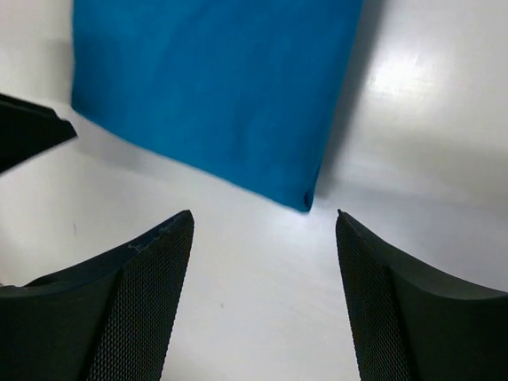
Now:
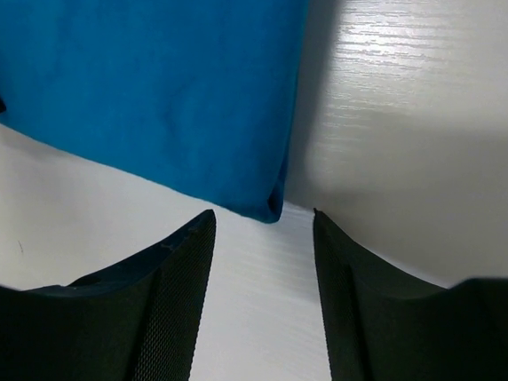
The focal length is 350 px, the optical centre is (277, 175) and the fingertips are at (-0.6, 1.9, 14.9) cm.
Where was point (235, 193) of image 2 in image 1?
[280, 188]
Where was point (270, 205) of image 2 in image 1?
[304, 199]
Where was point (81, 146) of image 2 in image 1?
[160, 144]
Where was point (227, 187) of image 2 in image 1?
[274, 184]
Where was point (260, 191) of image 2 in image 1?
[301, 186]
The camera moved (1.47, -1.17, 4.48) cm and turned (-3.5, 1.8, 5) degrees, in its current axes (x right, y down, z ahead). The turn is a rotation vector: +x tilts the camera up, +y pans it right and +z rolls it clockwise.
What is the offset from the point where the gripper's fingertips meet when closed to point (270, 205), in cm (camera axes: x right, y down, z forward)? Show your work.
In image 1: (304, 199)
Lens distortion: small
Corrected for the turn = (304, 199) rotated by (3.5, -1.8, -5) degrees = (294, 176)
Parallax in y = 176 - 205 = -29 px
Pixels from centre = 176 - 175 = 1 px
Depth = (focal length × move down - pixels from centre × move ahead) / parallax = (350 × (-1.17) - 1 × 4.48) / (-29) = (-409.5 - 4.48) / (-29) = -413.98 / (-29) = 14.3 cm
Right of the camera = (x - centre x) × depth / focal length = (270 - 277) × 14.3 / 350 = -0.3 cm
Down from the camera = (y - centre y) × depth / focal length = (205 - 175) × 14.3 / 350 = 1.2 cm
Offset = (right, down, depth) - fingertips = (-0.3, 1.2, 14.3) - (-0.6, 1.9, 14.9) = (0.3, -0.7, -0.6) cm
Between the fingers? yes
